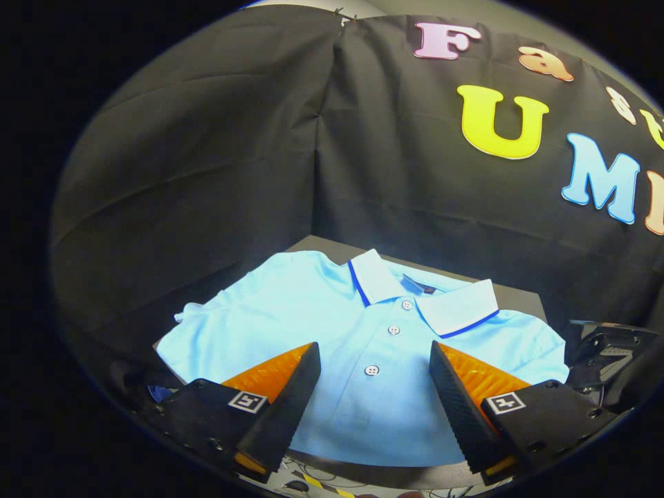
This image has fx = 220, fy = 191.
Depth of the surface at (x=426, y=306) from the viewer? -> 0.19 meters
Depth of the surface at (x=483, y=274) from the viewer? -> 0.64 meters
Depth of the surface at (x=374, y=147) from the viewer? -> 0.63 meters
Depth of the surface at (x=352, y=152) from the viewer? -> 0.66 meters
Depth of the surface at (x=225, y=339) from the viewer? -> 0.17 meters
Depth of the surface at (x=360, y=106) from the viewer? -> 0.57 meters
